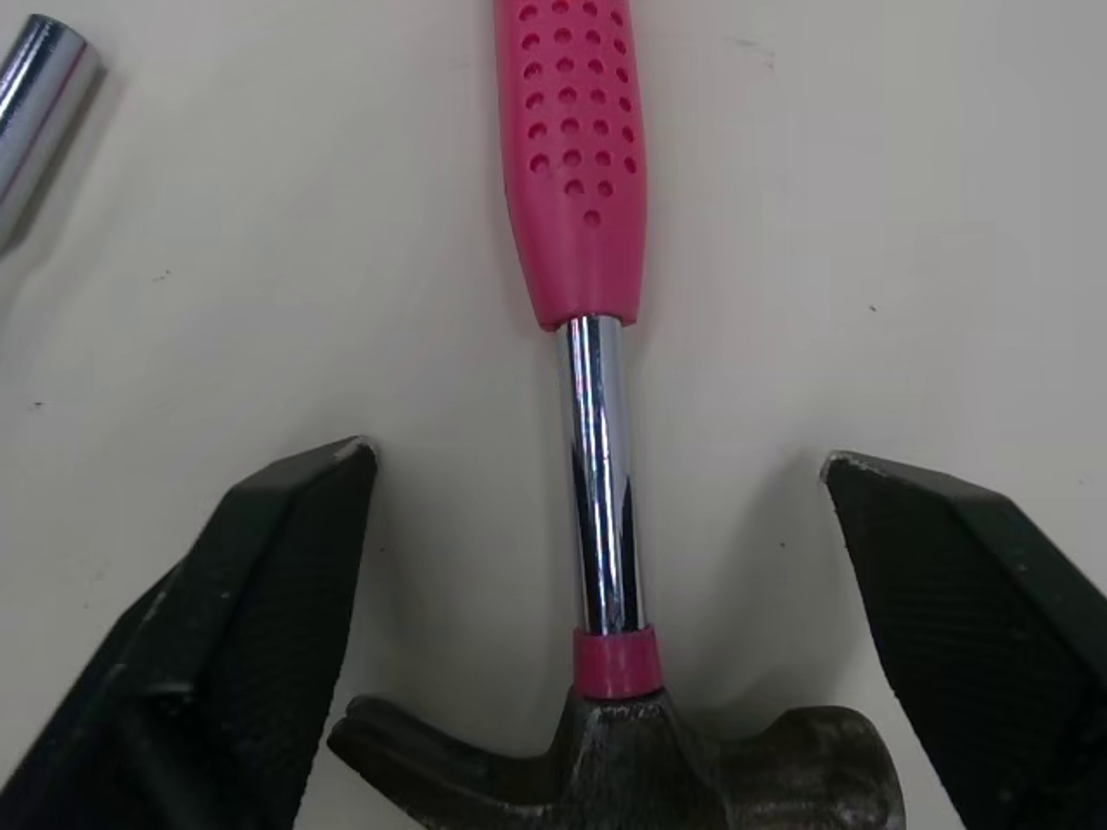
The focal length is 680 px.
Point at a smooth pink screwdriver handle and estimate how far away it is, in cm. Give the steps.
Location: (571, 104)
Edge pixels: (505, 166), (643, 157)
Apparent span = √((643 - 505)² + (166 - 157)²) = 138 px
True span ≈ 1.9 cm
Distance = focal length × true span / apparent span = 680 × 1.9 / 138 = 9.4 cm
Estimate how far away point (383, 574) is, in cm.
9.5
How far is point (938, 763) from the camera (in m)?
0.077
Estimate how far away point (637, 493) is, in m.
0.100
